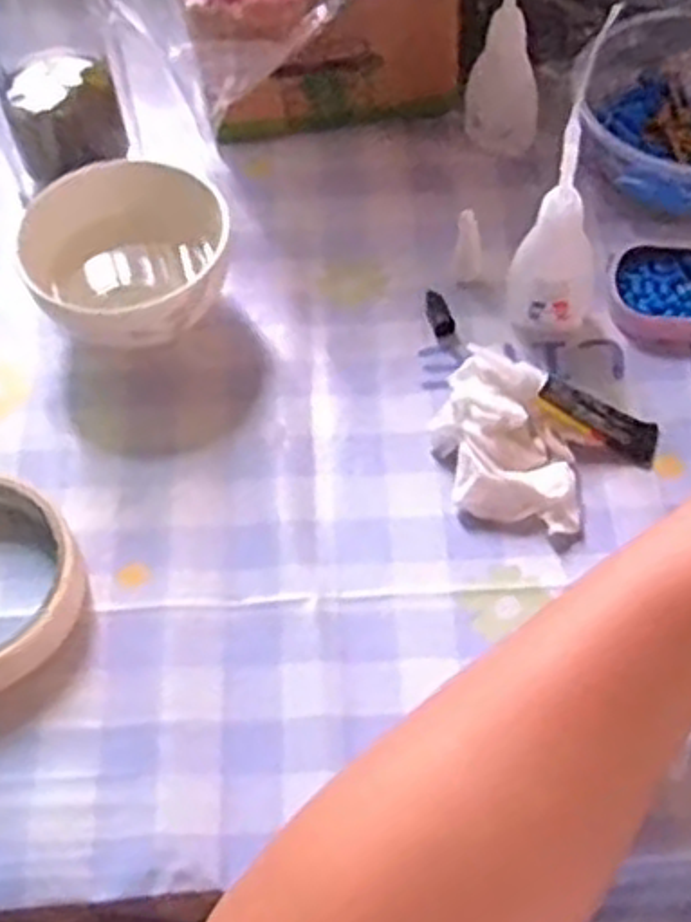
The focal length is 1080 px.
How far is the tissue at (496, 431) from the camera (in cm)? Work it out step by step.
Opposite edges: (480, 346), (550, 538)
Actual span ≈ 8.0 cm
Span in the image = sqrt((550 - 480)^2 + (538 - 346)^2) = 204 px
Depth = focal length * actual span / span in the image = 1080 * 8.0 / 204 = 42.4 cm
